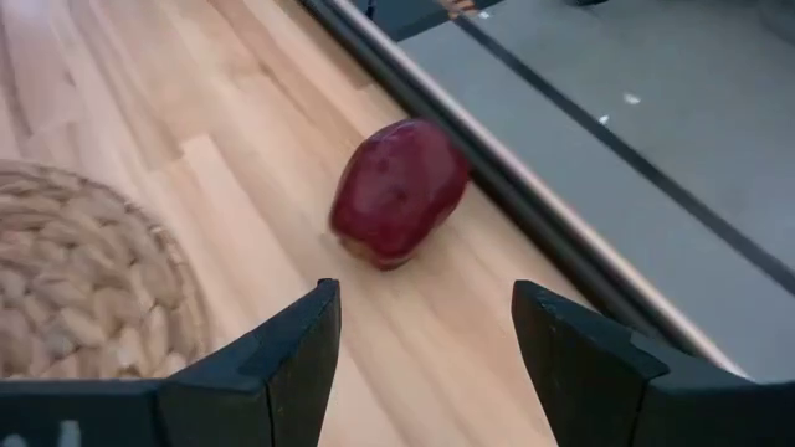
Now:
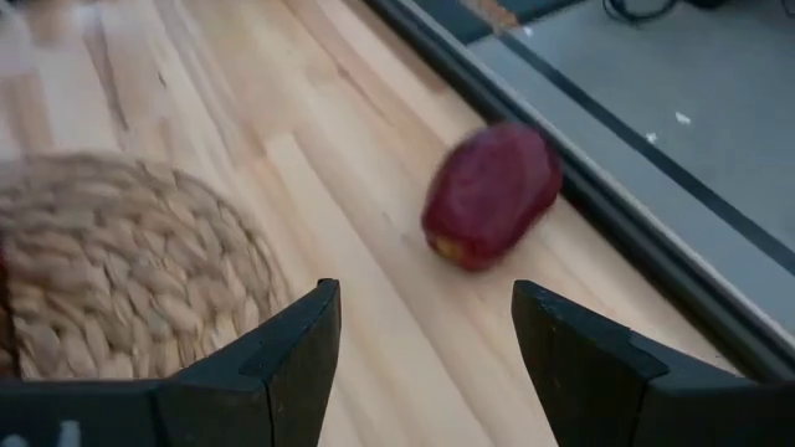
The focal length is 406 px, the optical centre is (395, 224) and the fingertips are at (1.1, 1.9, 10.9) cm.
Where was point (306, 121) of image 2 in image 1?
[223, 121]
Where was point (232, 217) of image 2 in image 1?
[143, 224]
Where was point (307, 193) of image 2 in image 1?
[223, 195]
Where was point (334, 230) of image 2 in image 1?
[250, 233]
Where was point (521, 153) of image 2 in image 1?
[422, 150]
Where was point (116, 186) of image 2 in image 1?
[13, 196]
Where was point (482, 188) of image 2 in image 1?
[386, 186]
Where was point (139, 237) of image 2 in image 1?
[40, 249]
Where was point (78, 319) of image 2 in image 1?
out of view
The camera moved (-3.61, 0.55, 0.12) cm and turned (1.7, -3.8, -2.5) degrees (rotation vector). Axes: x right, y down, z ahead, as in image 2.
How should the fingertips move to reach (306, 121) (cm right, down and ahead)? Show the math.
In image 1: (223, 121)
Lens distortion: small
With the camera's turn undone = (223, 121) rotated by (-1.7, 3.8, 2.5) degrees = (259, 130)
Shift in x = 259 - 306 = -47 px
Pixels from centre = 259 - 395 = -136 px
Depth = (focal length * move right - pixels from centre * move ahead) / shift = (406 * (-3.61) - (-136) * 0.12) / (-47) = (-1465.66 - (-16.32)) / (-47) = -1449.34 / (-47) = 30.8 cm
Right of the camera = (x - centre x) * depth / focal length = (306 - 395) * 30.8 / 406 = -6.8 cm
Down from the camera = (y - centre y) * depth / focal length = (121 - 224) * 30.8 / 406 = -7.8 cm
From the fingertips = (right, down, depth) - fingertips = (-6.8, -7.8, 30.8) - (1.1, 1.9, 10.9) = (-7.9, -9.7, 19.9) cm
Between the fingers? no
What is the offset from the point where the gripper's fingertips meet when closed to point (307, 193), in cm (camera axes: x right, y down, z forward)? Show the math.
In image 1: (223, 195)
Lens distortion: small
With the camera's turn undone = (223, 195) rotated by (-1.7, 3.8, 2.5) degrees = (255, 201)
Shift in x = 255 - 307 = -52 px
Pixels from centre = 255 - 395 = -140 px
Depth = (focal length * move right - pixels from centre * move ahead) / shift = (406 * (-3.61) - (-140) * 0.12) / (-52) = (-1465.66 - (-16.8)) / (-52) = -1448.86 / (-52) = 27.9 cm
Right of the camera = (x - centre x) * depth / focal length = (307 - 395) * 27.9 / 406 = -6.0 cm
Down from the camera = (y - centre y) * depth / focal length = (193 - 224) * 27.9 / 406 = -2.1 cm
From the fingertips = (right, down, depth) - fingertips = (-6.0, -2.1, 27.9) - (1.1, 1.9, 10.9) = (-7.1, -4.0, 17.0) cm
Between the fingers? no
